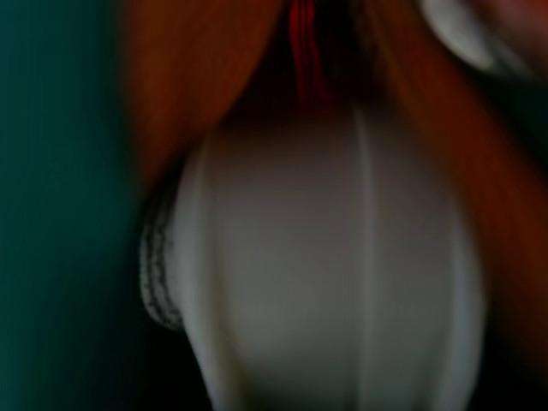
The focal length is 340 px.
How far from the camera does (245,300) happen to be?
6.4 cm

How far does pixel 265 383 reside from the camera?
2.36 inches

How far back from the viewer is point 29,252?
0.069 meters

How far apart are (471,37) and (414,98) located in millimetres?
18

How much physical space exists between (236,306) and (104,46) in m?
0.059

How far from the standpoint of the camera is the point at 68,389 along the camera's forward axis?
0.061m

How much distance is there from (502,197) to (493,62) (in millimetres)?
29

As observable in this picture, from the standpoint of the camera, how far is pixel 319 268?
0.064m

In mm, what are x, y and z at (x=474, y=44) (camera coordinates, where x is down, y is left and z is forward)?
(-31, -39, 64)

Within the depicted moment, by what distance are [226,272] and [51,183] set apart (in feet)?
0.137

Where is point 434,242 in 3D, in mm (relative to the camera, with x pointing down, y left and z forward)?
(7, -33, 69)

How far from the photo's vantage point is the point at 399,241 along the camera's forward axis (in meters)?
0.060

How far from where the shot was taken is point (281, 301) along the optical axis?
0.206 feet

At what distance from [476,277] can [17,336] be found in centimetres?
8.8

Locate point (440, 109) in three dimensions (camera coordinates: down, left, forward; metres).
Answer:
(-0.018, -0.030, 0.061)

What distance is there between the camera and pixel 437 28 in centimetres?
6.0

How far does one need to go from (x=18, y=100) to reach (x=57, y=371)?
54 mm

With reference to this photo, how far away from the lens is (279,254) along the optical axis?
0.210 ft
